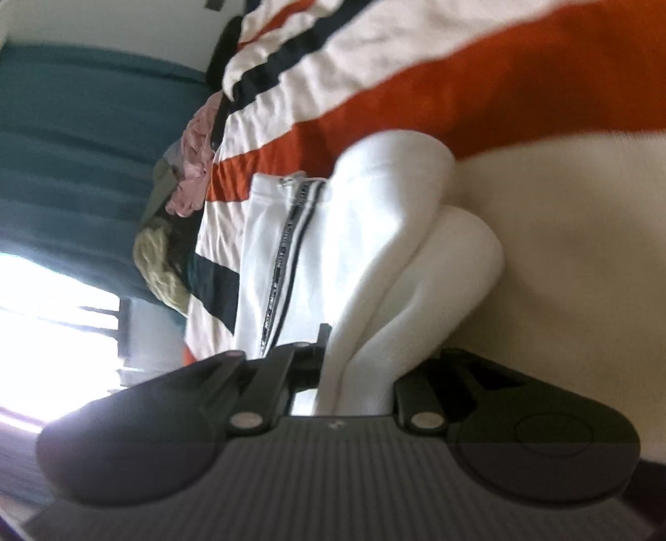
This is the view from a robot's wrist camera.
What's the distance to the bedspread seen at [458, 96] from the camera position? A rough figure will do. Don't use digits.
Six inches
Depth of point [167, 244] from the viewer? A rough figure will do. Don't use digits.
Fifty inches
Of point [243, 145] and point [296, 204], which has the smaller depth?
Point [296, 204]
